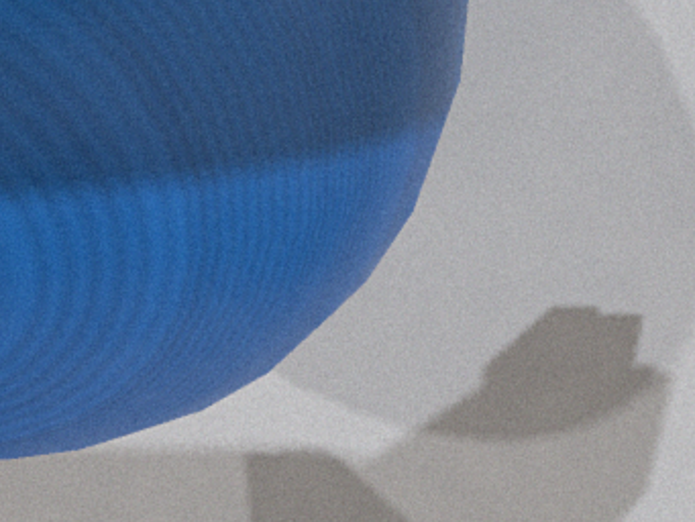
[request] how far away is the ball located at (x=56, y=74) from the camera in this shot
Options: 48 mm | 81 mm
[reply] 48 mm
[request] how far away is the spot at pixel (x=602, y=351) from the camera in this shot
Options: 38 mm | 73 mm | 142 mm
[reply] 142 mm
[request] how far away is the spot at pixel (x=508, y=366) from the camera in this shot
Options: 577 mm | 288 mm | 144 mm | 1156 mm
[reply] 144 mm
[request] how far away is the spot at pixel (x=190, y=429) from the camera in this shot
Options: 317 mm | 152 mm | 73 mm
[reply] 152 mm
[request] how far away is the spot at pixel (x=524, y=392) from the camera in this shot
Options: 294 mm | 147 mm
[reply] 147 mm
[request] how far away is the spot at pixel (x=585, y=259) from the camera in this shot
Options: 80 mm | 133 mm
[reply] 133 mm
